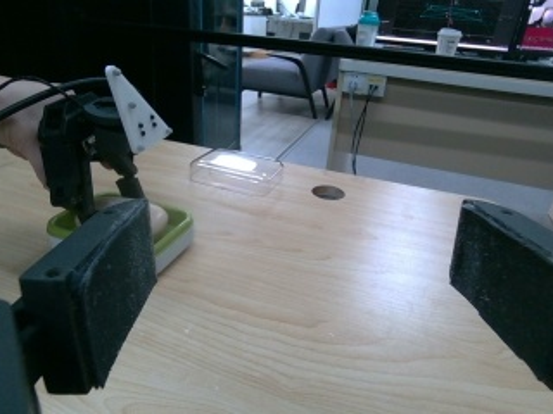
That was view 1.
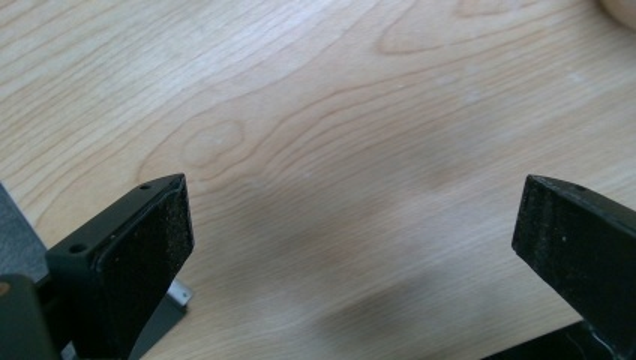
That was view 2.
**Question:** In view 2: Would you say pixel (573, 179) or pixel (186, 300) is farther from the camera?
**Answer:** pixel (186, 300)

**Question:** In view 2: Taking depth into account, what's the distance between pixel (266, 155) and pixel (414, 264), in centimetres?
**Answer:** 7.3

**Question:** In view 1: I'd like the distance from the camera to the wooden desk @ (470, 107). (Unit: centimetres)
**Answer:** 117.4

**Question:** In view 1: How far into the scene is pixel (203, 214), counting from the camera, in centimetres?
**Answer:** 47.3

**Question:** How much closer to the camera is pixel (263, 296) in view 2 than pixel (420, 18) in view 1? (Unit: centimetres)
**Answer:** 121.2

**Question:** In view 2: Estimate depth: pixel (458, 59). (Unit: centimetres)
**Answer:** 11.2

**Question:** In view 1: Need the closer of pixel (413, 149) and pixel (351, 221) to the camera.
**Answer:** pixel (351, 221)

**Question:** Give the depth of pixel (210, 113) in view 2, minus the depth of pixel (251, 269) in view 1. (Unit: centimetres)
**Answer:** -25.6

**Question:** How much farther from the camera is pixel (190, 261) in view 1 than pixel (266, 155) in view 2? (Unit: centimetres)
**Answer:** 26.2

